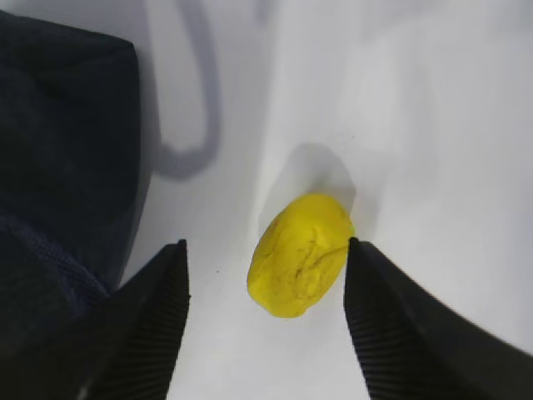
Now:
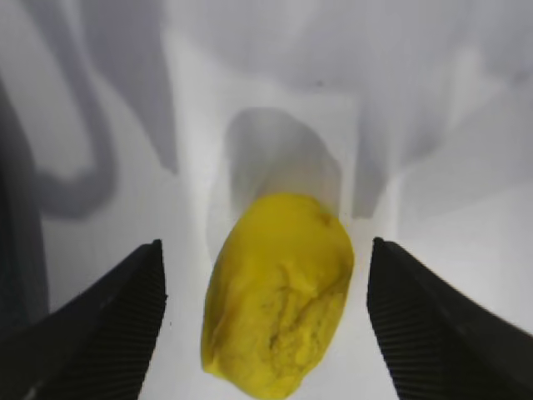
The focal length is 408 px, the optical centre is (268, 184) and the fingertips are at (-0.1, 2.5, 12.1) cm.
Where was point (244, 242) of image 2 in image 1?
[294, 212]
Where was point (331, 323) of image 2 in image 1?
[331, 276]
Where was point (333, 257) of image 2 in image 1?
[343, 233]
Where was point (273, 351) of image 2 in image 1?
[297, 279]
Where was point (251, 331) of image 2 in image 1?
[287, 263]
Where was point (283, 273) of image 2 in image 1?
[314, 233]
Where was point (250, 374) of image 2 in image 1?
[279, 291]
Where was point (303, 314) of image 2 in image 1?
[319, 261]
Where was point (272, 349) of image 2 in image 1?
[296, 278]
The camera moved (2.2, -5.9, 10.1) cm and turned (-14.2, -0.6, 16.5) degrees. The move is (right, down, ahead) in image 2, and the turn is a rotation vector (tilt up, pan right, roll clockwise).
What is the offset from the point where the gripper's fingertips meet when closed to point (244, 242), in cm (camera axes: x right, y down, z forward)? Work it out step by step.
In image 1: (294, 212)
Lens distortion: small
Corrected for the turn = (294, 212) rotated by (14.2, 0.6, -16.5) degrees = (291, 102)
Disparity in y = 102 − 242 = -140 px
Pixels from centre = 102 − 184 = -82 px
Depth = (focal length × move down − pixels from centre × move ahead) / disparity = (408 × (-5.9) − (-82) × 10.1) / (-140) = (-2407.2 − (-828.2)) / (-140) = -1579 / (-140) = 11.3 cm
Right of the camera = (x − centre x) × depth / focal length = (244 − 268) × 11.3 / 408 = -0.7 cm
Down from the camera = (y − centre y) × depth / focal length = (242 − 184) × 11.3 / 408 = 1.6 cm
From the fingertips = (right, down, depth) − fingertips = (-0.7, 1.6, 11.3) − (-0.1, 2.5, 12.1) = (-0.6, -0.9, -0.8) cm
Between the fingers? maybe
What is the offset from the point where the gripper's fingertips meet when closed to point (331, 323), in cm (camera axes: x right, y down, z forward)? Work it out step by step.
In image 1: (331, 276)
Lens distortion: small
Corrected for the turn = (331, 276) rotated by (14.2, 0.6, -16.5) degrees = (343, 153)
Disparity in y = 153 − 323 = -170 px
Pixels from centre = 153 − 184 = -31 px
Depth = (focal length × move down − pixels from centre × move ahead) / disparity = (408 × (-5.9) − (-31) × 10.1) / (-170) = (-2407.2 − (-313.1)) / (-170) = -2094.1 / (-170) = 12.3 cm
Right of the camera = (x − centre x) × depth / focal length = (331 − 268) × 12.3 / 408 = 1.9 cm
Down from the camera = (y − centre y) × depth / focal length = (323 − 184) × 12.3 / 408 = 4.2 cm
From the fingertips = (right, down, depth) − fingertips = (1.9, 4.2, 12.3) − (-0.1, 2.5, 12.1) = (2.0, 1.7, 0.2) cm
Between the fingers? maybe
